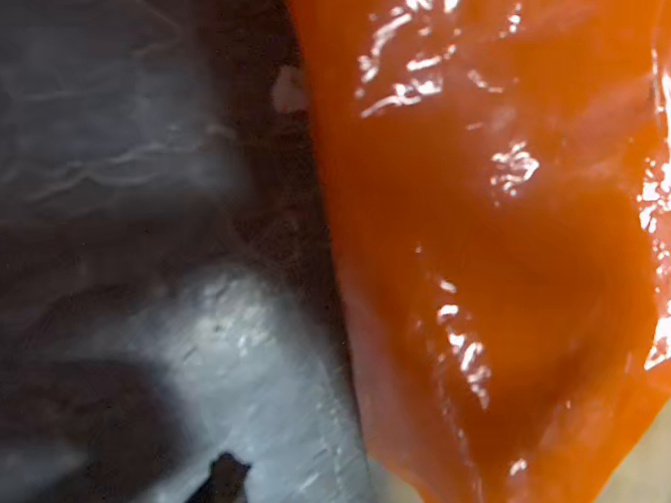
### How far into the scene is point (593, 378), counting from the camera? In cm, please.
9.8cm

### How far does point (86, 95) lie from the point of view of this shot? In cm, please.
9.3cm

### Now determine: point (367, 488) or point (633, 364), which is farther from the camera?
point (367, 488)

### is point (392, 89) more distant from the lens than point (224, 268)
no

### I'm wondering how far point (593, 378) is from point (633, 364). In cm, please.
0.9cm

### Could you estimate how far point (20, 311) is from the camera? In cm, please.
9.9cm

### How far do you reckon point (367, 488) is from point (20, 311)? In cm, please.
7.1cm

